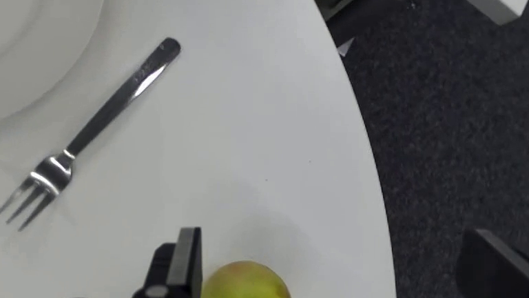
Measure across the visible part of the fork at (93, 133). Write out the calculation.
Actual size ≈ 18.7 cm
Edges: (6, 221), (180, 47)
Size in pixels = √((180 - 6)² + (221 - 47)²) = 246 px
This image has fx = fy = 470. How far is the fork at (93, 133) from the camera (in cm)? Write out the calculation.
Distance = focal length × actual size / size in pixels = 470 × 18.7 / 246 = 35.7 cm
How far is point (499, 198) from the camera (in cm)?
133.8
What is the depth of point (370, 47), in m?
1.242
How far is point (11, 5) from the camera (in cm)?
33.9
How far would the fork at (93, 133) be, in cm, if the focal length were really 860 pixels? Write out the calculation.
Distance = focal length × actual size / size in pixels = 860 × 18.7 / 246 = 65.4 cm
